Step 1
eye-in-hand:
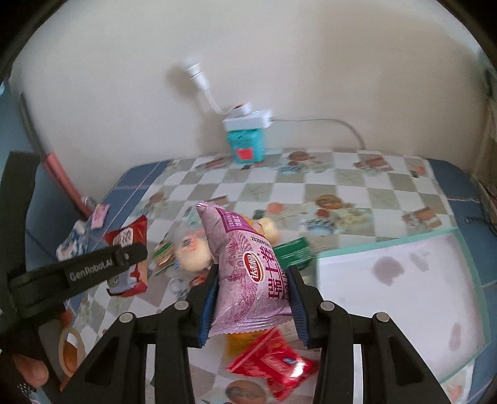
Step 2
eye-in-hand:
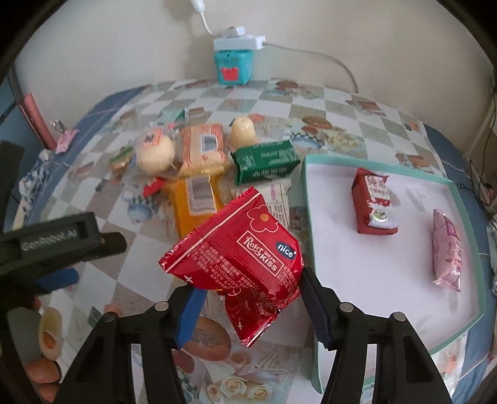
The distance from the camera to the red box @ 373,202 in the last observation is 7 inches.
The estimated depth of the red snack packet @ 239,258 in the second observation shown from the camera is 4 inches.
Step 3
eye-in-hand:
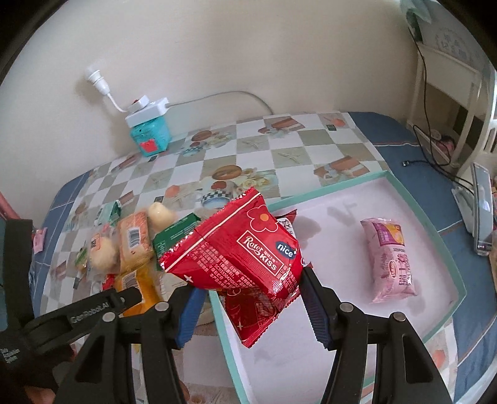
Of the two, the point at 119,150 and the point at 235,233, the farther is the point at 119,150.
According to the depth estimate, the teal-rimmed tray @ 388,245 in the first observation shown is 9 inches from the camera.
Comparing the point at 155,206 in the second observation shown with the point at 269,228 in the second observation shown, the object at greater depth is the point at 155,206 in the second observation shown.
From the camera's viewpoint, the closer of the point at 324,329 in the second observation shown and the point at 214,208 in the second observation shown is the point at 324,329 in the second observation shown.
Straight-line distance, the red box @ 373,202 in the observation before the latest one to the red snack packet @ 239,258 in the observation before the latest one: 6 inches.
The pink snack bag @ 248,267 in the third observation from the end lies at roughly 4 inches from the camera.
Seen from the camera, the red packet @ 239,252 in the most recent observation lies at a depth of 4 inches.
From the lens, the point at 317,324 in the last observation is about 3 inches away.
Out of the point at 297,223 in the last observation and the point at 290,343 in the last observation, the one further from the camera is the point at 297,223 in the last observation.
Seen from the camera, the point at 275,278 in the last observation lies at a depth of 4 inches.
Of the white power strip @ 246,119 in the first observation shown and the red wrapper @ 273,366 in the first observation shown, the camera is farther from the white power strip.
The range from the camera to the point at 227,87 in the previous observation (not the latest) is 14 inches.
